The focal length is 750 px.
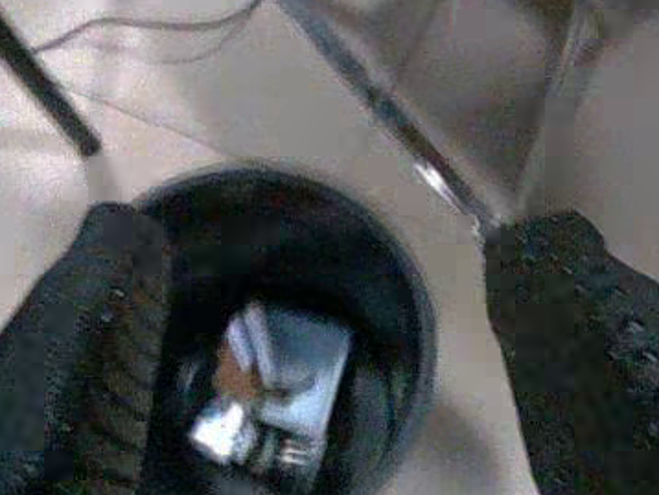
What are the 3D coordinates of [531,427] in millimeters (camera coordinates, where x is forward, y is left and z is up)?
(96, -24, -22)

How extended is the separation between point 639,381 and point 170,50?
830 mm

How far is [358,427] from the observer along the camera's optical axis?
64.1 centimetres

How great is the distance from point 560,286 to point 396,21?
2.582 ft

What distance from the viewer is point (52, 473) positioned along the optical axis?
62 millimetres

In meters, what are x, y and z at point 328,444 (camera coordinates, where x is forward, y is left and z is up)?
(0.628, 0.002, -0.159)

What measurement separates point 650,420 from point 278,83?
772 mm

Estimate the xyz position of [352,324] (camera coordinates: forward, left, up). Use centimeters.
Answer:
(65.1, -1.8, -6.5)

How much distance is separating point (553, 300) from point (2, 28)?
625mm

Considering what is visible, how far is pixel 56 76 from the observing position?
2.745 feet

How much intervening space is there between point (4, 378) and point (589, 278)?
0.195ft

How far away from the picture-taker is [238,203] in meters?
0.532

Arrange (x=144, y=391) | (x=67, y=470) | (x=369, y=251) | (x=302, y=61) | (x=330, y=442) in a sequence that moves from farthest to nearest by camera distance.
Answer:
(x=302, y=61), (x=330, y=442), (x=369, y=251), (x=144, y=391), (x=67, y=470)

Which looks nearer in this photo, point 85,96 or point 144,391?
point 144,391

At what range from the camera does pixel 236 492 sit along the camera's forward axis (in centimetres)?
61.1

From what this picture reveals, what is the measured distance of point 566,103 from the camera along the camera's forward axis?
49.2 cm

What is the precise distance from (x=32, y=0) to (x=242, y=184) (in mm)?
548

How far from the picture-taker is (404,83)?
798mm

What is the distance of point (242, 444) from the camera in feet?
2.028

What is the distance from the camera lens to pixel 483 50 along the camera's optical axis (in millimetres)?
807

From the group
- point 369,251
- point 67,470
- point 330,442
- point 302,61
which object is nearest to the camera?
point 67,470

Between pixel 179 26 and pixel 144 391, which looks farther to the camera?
pixel 179 26

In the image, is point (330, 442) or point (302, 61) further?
point (302, 61)
